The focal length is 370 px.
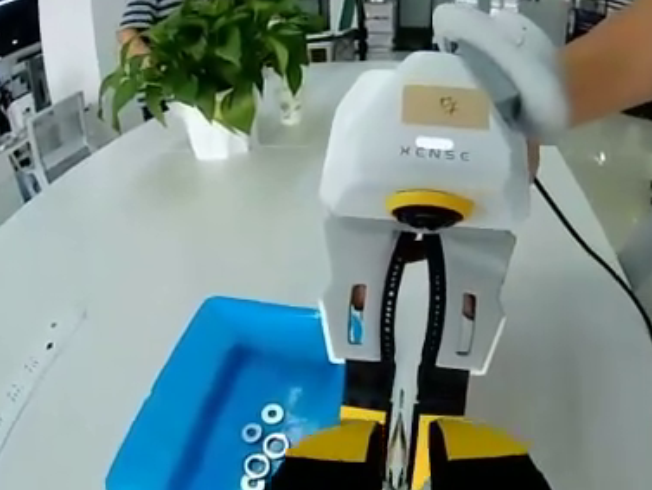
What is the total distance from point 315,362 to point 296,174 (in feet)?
1.161

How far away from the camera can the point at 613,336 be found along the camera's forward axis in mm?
235

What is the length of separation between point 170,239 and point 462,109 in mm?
430

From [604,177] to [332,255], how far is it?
289.5 centimetres

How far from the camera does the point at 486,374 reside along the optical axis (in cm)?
23.7

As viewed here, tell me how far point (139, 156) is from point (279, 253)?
0.595m

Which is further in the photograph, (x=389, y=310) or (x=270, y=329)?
(x=270, y=329)

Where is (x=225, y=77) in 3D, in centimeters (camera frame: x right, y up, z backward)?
(-16.7, 25.8, -51.8)

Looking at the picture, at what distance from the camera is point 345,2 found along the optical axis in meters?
1.583

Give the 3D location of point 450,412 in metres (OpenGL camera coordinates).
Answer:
(0.052, -0.075, -0.143)

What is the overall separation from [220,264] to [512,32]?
358 mm

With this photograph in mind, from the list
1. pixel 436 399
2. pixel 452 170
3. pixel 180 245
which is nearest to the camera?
pixel 452 170

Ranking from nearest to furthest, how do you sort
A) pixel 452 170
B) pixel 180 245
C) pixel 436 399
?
pixel 452 170
pixel 436 399
pixel 180 245

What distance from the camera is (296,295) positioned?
1.107 ft

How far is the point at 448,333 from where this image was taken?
0.484ft

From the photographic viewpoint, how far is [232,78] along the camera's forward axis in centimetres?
52.0

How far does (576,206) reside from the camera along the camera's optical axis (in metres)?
0.404

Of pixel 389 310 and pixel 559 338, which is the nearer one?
pixel 389 310

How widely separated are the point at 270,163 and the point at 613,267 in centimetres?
52.5

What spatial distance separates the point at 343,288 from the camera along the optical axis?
16.1cm

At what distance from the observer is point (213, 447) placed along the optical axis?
0.217 meters

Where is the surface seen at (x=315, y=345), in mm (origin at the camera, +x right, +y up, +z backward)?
(-9, -72, -257)
